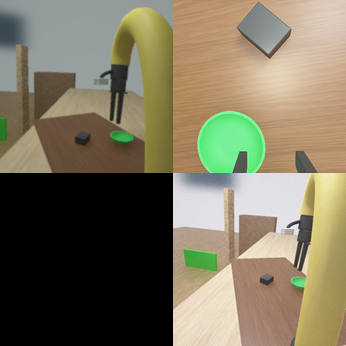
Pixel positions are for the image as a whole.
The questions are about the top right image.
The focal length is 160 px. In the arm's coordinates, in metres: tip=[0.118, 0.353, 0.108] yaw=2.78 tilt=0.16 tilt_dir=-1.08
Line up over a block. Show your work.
Block: pixel (264, 29)
Where the gripper would land: (273, 138)
Offset right in the picture ≈ -0.008 m
Offset up in the picture ≈ 0.129 m
Picture right, in the arm's axes = (cos(yaw), sin(yaw)) = (cos(2.78), sin(2.78)) = (-0.935, 0.354)
Picture up, in the arm's axes = (-sin(yaw), cos(yaw)) = (-0.354, -0.935)
Move = offset right × picture right + offset up × picture up = -0.008 × (-0.935, 0.354) + 0.129 × (-0.354, -0.935) = (-0.038, -0.123) m
Target = tip + move = (0.118, 0.353) + (-0.038, -0.123) = (0.080, 0.230) m
Distance to move = √((-0.038)² + (-0.123)²) = 0.129 m
Lined up to begin with (within 0.02 m)? 0.129 ≥ 0.02, so no
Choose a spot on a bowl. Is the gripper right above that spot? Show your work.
Bowl: pixel (228, 142)
Where the gripper would land: (273, 138)
Offset right in the picture ≈ -0.058 m
Offset up in the picture ≈ -0.006 m
Picture right, in the arm's axes = (cos(yaw), sin(yaw)) = (cos(2.78), sin(2.78)) = (-0.935, 0.354)
Picture up, in the arm's axes = (-sin(yaw), cos(yaw)) = (-0.354, -0.935)
Move = offset right × picture right + offset up × picture up = -0.058 × (-0.935, 0.354) + (-0.006) × (-0.354, -0.935) = (0.056, -0.015) m
Target = tip + move = (0.118, 0.353) + (0.056, -0.015) = (0.174, 0.338) m
Distance to move = √(0.056² + (-0.015)²) = 0.058 m
Lined up (within 0.02 m)? 0.058 ≥ 0.02, so no
